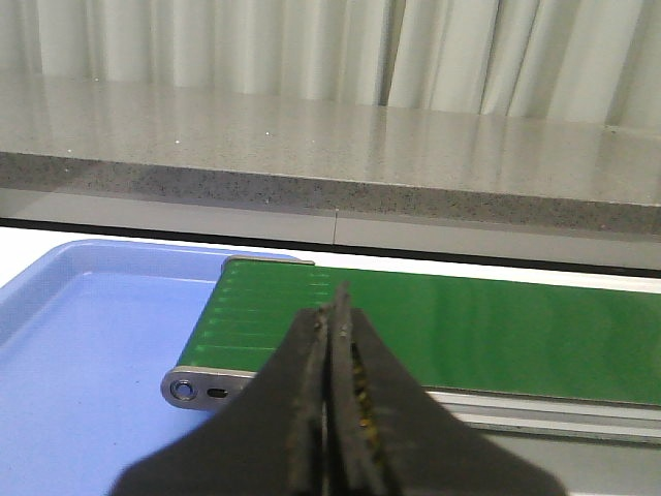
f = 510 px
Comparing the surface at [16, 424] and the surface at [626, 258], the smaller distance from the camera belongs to the surface at [16, 424].
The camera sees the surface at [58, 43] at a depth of 108.3 centimetres.
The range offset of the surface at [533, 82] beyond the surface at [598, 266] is 48.3 centimetres.
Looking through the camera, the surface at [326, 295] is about 39.9 centimetres away.
